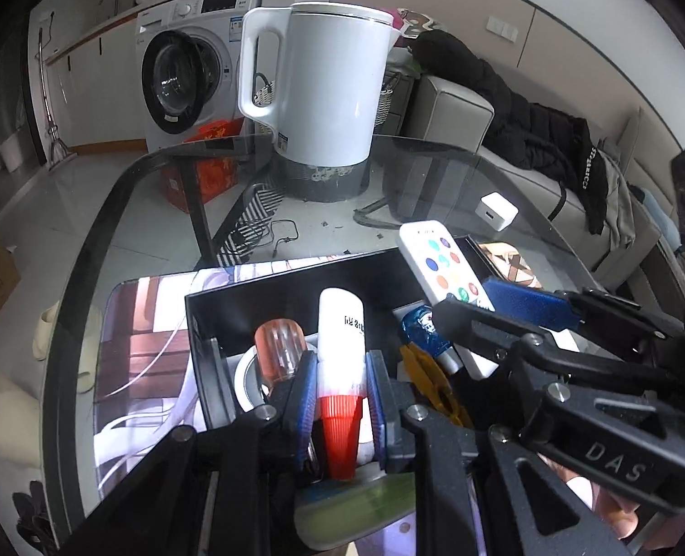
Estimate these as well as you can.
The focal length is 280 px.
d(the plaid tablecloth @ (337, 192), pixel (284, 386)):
Not found
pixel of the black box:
(271, 284)
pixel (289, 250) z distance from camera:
24.8 cm
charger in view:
Yes
